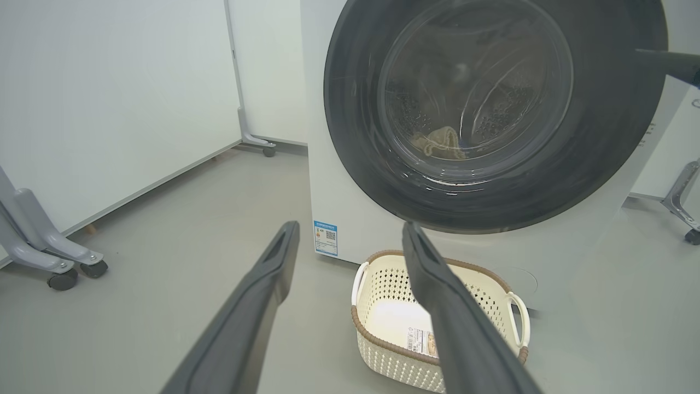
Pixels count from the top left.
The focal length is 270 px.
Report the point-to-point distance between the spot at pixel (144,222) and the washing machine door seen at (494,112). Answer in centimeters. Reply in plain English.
Roughly 113.0 centimeters.

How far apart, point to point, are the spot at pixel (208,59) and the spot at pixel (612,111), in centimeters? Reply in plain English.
Close to 132.0 centimeters.

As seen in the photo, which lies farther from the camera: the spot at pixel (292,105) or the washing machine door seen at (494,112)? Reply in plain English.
The spot at pixel (292,105) lies farther out.

